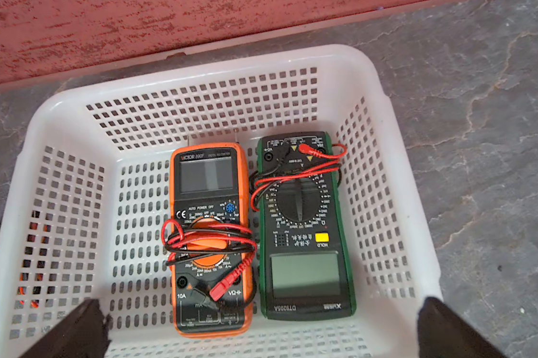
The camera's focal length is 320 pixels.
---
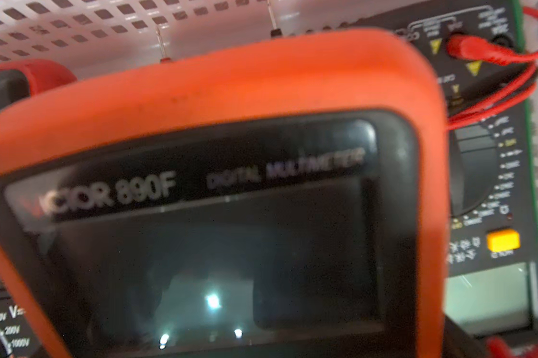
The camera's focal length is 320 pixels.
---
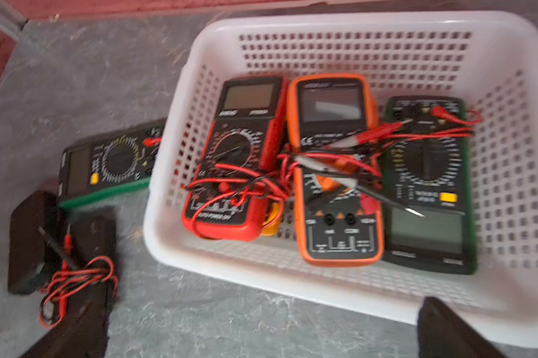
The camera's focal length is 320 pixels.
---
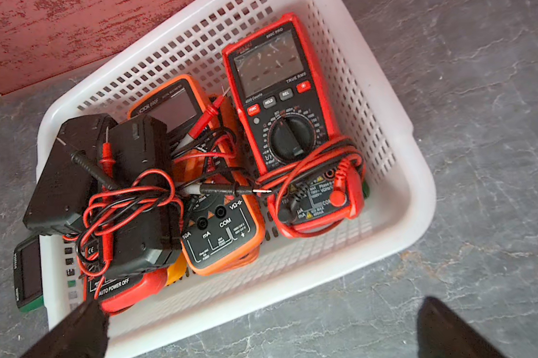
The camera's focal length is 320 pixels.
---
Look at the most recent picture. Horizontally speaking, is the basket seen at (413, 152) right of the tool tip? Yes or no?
yes

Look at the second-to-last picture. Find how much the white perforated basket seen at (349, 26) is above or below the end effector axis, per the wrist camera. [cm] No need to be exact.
3 centimeters up

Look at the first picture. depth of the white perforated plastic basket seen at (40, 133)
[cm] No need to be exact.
roughly 33 centimeters

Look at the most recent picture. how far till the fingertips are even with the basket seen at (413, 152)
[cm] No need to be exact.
roughly 13 centimeters

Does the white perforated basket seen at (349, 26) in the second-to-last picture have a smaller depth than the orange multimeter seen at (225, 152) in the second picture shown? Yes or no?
no

